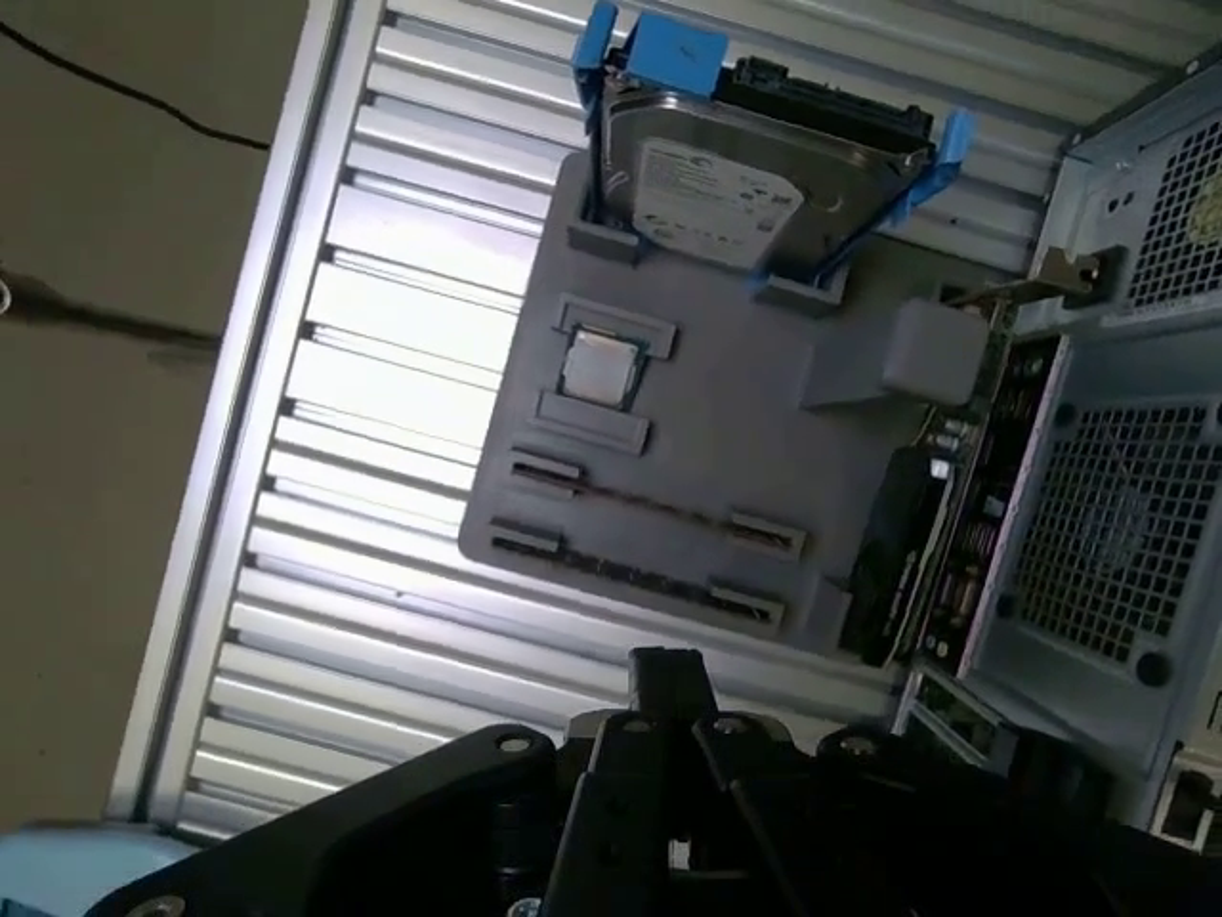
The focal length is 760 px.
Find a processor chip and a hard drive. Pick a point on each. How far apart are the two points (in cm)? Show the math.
Processor chip: at (600, 371), depth: about 35.9 cm
Hard drive: at (760, 176), depth: about 25.1 cm
Offset across the image: about 7.6 cm
Depth offset = 35.9 - 25.1 = 10.8 cm
Distance = sqrt(offset across the image^2 + depth offset^2) = sqrt(7.6^2 + 10.8^2) = 13.2 cm
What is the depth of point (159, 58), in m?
1.065
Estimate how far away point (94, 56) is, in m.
1.076
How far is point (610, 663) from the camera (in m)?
0.381
